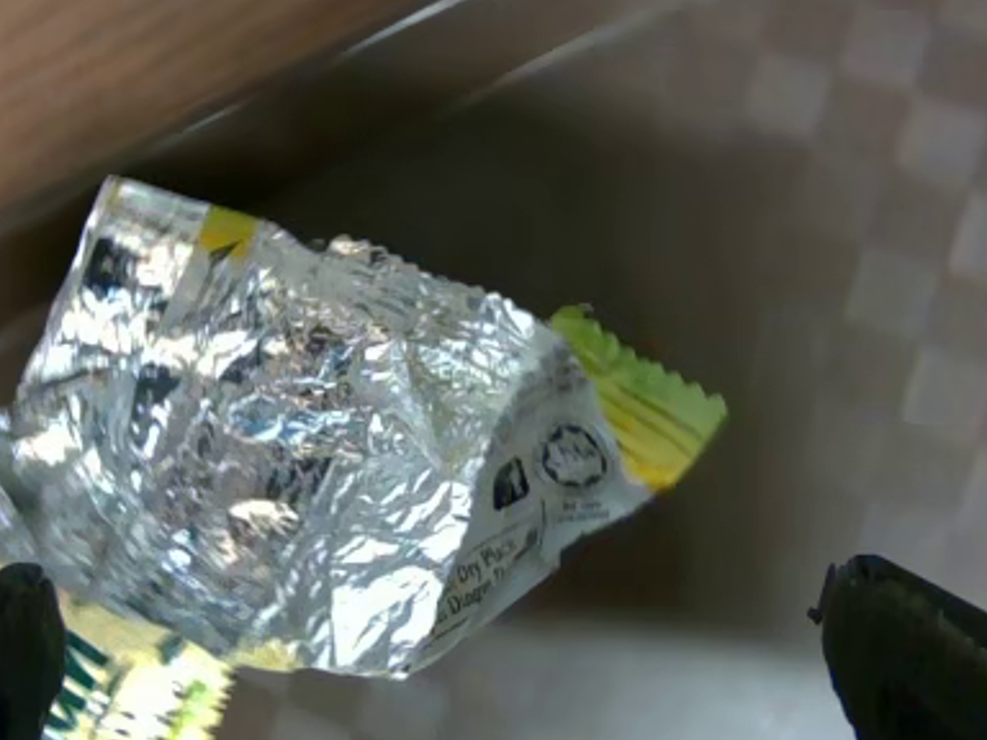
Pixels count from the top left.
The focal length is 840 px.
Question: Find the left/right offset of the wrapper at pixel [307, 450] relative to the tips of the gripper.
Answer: 0.6 inches to the left

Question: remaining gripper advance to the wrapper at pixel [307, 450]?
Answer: roughly 0.6 inches

